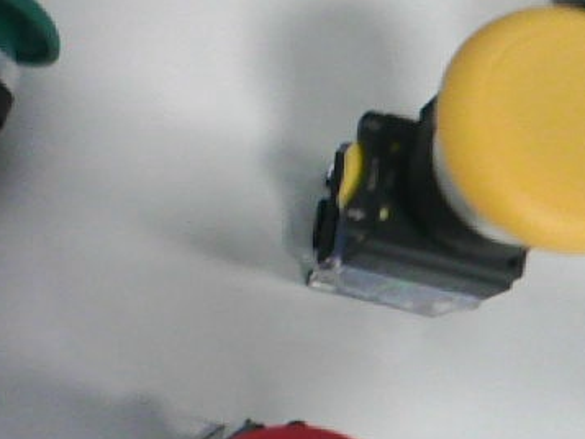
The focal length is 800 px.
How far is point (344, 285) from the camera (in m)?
0.179
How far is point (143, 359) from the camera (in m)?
0.179
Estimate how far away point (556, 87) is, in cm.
11.9
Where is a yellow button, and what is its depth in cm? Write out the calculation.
Location: (561, 126)
Opposite edges: (562, 7), (562, 251)
Apparent size = 251 - 7 = 244 px
Physical size ≈ 3.7 cm
Depth = focal length · physical size / apparent size = 800 · 3.7 / 244 = 12.1 cm
